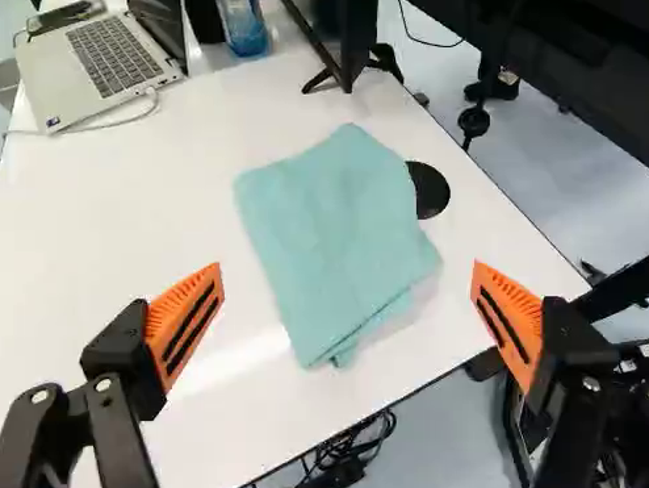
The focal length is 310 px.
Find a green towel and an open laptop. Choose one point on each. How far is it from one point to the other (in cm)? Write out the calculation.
Green towel: pixel (336, 236), depth ≈ 33.6 cm
Open laptop: pixel (108, 58), depth ≈ 55.3 cm
Offset across the image ≈ 50.7 cm
Depth offset = 55.3 − 33.6 = 21.7 cm
Straight-line distance = √(offset across the image² + depth offset²) = √(50.7² + 21.7²) = 55.1 cm
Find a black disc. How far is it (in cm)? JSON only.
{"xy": [431, 191], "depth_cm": 38.7}
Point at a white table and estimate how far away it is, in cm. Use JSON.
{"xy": [108, 255], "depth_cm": 34.4}
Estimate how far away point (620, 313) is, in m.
1.025
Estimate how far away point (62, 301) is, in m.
0.313
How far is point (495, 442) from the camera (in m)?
0.848
